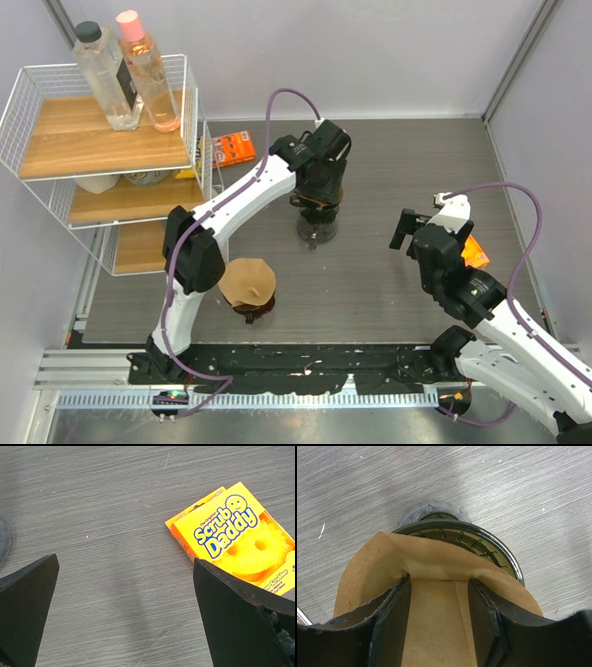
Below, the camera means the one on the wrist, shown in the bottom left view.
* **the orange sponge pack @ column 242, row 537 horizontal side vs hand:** Right
